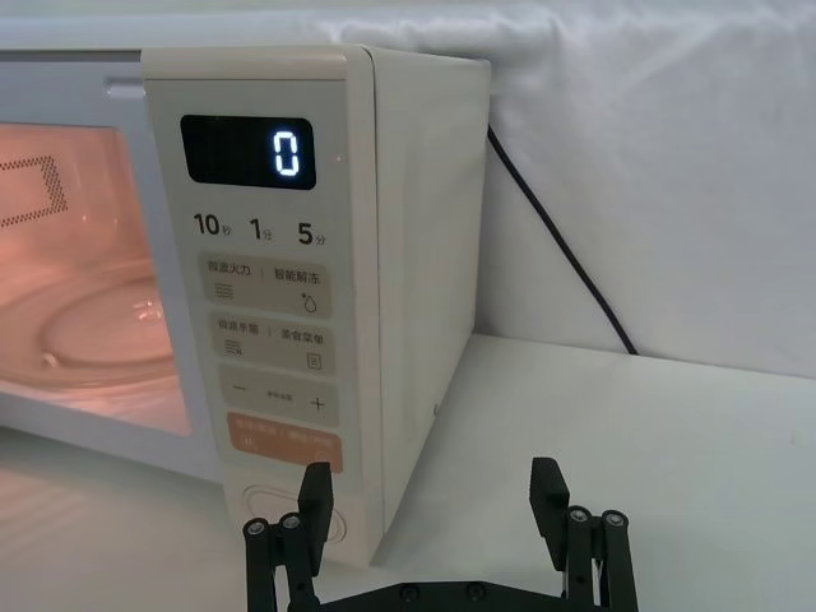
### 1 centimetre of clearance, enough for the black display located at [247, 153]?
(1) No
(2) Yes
1

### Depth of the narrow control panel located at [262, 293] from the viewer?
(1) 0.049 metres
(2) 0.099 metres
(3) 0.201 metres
3

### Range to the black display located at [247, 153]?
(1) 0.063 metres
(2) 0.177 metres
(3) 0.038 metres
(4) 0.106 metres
2

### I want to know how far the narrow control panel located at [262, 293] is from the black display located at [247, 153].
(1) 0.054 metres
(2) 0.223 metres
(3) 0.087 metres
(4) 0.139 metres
1

